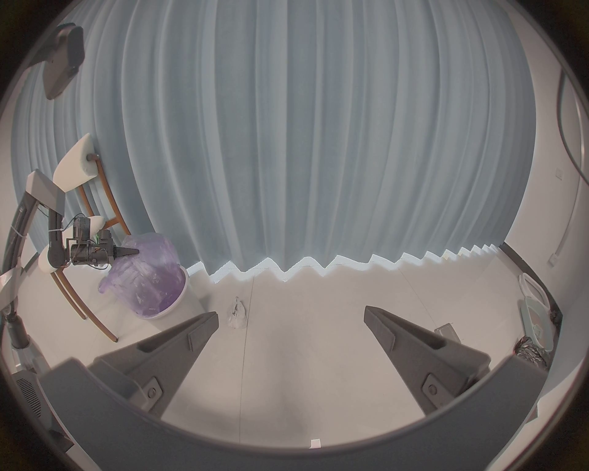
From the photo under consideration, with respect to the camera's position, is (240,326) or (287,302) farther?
(287,302)

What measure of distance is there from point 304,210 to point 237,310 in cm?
47.4

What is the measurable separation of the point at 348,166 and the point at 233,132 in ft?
1.302

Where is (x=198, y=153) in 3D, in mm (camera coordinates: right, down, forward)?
(-352, -301, 485)

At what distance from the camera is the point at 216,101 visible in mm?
347

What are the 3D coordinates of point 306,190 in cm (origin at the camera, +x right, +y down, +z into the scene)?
(4.5, -16.6, 57.0)

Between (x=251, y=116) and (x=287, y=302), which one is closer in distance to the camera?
(x=251, y=116)

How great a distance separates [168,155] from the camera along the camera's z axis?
40.1 cm

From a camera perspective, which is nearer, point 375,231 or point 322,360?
point 322,360

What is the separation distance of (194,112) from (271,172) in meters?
0.354

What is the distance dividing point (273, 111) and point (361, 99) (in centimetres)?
27.3

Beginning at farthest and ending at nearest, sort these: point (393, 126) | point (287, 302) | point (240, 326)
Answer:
point (287, 302), point (240, 326), point (393, 126)

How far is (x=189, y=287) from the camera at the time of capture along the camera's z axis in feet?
1.424

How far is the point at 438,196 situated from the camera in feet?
1.807

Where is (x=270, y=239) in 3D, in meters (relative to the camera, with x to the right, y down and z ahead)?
(-0.105, 0.016, 0.684)

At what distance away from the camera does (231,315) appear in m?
0.552

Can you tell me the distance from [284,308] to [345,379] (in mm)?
354

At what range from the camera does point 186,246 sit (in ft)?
2.305

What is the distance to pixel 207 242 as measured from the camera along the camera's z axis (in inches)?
25.64

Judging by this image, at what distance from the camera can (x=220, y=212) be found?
0.608 meters

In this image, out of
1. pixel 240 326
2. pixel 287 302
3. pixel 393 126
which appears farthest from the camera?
pixel 287 302

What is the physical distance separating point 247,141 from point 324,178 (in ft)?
0.949

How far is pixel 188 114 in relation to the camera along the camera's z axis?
0.394 metres
